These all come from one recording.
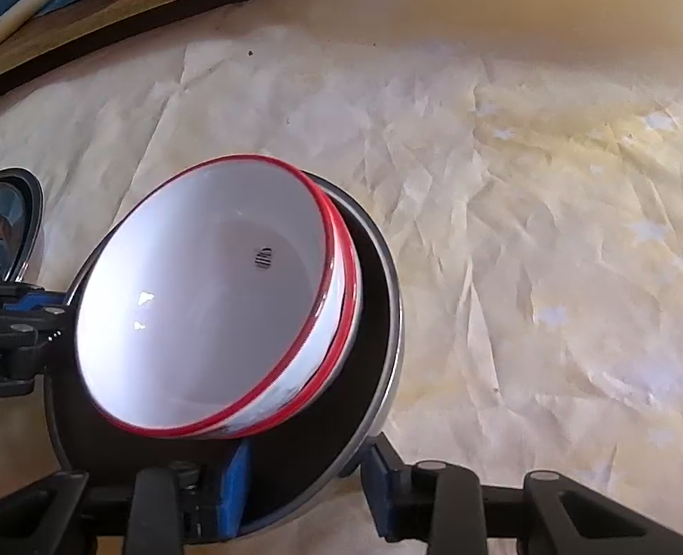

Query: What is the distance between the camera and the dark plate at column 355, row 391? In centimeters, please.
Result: 12.1
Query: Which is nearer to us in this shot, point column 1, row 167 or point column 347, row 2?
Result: point column 347, row 2
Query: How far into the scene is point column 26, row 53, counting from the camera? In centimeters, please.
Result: 34.3
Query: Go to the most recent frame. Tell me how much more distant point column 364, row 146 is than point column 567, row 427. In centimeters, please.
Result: 9.4
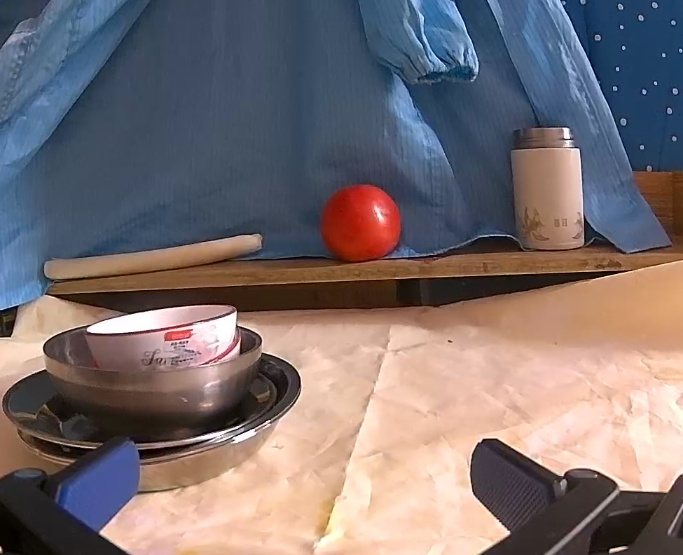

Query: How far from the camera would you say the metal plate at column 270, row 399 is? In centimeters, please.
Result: 27.2
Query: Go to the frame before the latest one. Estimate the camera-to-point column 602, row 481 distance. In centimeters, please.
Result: 14.3
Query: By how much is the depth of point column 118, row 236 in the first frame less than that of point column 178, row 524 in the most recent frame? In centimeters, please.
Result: 4.3
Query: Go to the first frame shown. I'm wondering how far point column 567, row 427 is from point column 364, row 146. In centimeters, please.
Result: 16.0
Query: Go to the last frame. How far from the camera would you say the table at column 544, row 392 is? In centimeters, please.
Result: 30.5
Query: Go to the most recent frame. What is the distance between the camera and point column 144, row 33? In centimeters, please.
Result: 50.2
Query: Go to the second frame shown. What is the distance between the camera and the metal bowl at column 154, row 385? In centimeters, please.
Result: 23.5
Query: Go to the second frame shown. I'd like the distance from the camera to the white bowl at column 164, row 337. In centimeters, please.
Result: 24.6
